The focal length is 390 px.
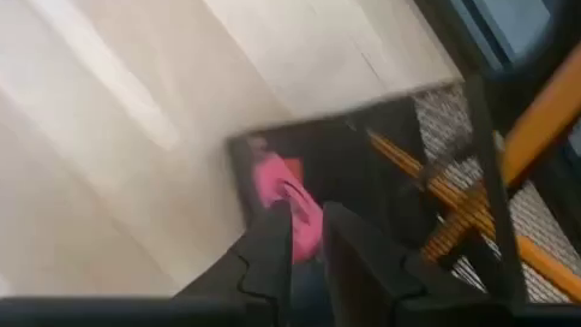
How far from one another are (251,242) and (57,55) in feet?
0.432

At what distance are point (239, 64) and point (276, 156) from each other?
0.048m

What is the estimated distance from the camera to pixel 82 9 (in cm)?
15.9

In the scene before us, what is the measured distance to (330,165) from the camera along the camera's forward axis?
17.8cm

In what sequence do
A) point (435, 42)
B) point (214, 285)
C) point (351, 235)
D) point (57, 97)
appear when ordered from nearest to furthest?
1. point (214, 285)
2. point (351, 235)
3. point (57, 97)
4. point (435, 42)

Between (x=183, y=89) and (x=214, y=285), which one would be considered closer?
(x=214, y=285)

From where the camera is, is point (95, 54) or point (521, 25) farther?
point (521, 25)

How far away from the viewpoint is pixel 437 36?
0.227 metres

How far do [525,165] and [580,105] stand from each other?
0.84 inches

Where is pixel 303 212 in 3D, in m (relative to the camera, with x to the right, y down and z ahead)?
(0.005, 0.022, 0.176)

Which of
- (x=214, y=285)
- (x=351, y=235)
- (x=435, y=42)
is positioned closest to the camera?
(x=214, y=285)

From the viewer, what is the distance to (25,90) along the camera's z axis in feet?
0.495

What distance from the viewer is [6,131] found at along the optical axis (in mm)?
148

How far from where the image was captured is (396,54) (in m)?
0.217

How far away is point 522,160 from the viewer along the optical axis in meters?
0.107

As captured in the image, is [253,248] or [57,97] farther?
[57,97]

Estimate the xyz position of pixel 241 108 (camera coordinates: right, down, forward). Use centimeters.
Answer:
(-2.3, -2.6, 18.4)

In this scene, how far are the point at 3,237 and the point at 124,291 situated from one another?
53mm

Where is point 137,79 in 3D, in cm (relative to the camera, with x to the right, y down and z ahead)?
(-6.7, -3.7, 16.7)

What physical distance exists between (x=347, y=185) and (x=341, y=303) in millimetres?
93

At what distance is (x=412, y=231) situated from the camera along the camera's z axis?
0.168m

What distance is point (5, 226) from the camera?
5.80 inches

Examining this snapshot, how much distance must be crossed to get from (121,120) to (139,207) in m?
0.038
